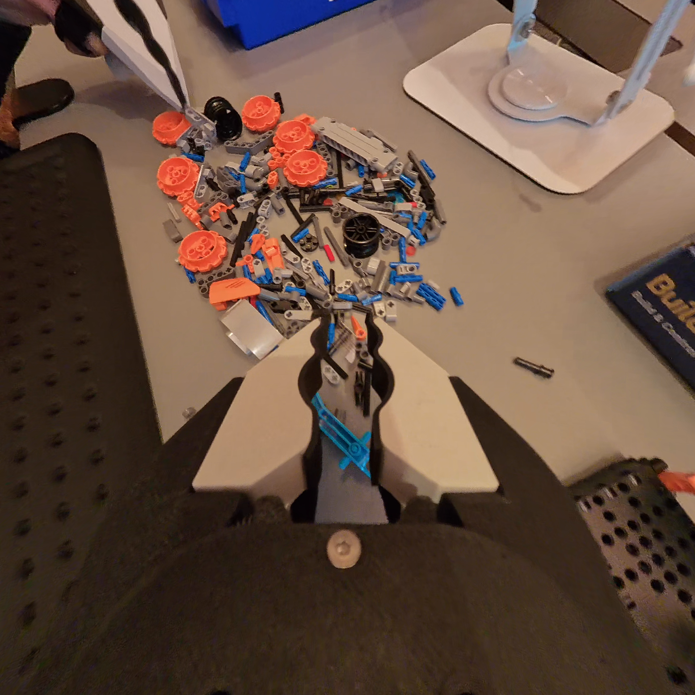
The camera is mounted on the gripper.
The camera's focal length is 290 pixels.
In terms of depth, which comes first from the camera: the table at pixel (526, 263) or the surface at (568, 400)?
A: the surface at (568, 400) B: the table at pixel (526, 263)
A: the surface at (568, 400)
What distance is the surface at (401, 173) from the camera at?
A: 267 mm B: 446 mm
A: 267 mm
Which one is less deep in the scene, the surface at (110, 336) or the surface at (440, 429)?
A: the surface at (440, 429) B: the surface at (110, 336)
A: the surface at (440, 429)
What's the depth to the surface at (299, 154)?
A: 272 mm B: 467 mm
A: 272 mm
